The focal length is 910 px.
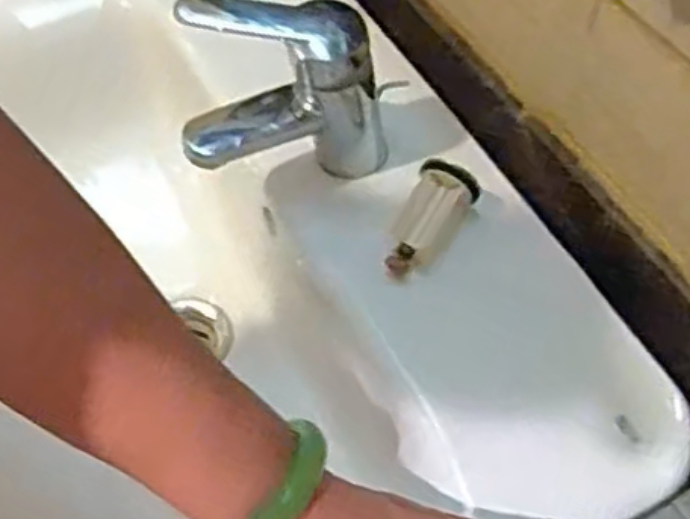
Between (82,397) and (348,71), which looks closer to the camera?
(82,397)

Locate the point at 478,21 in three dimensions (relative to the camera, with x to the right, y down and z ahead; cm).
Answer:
(9.7, -17.2, 65.3)

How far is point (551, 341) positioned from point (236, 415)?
8.16 inches

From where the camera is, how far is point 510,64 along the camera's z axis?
0.65 metres

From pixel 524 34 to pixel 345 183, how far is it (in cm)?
16.7

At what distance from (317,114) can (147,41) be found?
0.730 feet

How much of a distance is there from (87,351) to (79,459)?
211 mm

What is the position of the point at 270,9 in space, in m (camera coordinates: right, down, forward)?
(-0.042, -0.139, 0.497)

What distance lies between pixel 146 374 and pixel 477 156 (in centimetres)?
30.3

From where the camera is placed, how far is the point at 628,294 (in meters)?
0.56

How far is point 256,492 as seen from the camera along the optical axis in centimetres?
37.0

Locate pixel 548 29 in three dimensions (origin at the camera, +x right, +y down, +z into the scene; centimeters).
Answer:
(13.2, -14.9, 58.9)

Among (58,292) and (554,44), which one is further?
(554,44)

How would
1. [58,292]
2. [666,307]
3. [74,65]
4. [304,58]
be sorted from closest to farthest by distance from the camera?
[58,292]
[304,58]
[666,307]
[74,65]

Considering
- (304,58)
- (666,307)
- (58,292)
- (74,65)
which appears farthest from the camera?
(74,65)

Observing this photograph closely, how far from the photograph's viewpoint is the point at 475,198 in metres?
0.54

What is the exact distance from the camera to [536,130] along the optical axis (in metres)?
0.60

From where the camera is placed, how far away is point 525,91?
635 mm

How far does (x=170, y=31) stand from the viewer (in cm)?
67.0

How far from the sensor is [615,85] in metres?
0.55

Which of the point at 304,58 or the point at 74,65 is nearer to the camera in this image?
the point at 304,58

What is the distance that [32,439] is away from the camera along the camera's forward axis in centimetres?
52.4

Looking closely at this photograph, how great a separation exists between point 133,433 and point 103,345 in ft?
0.13
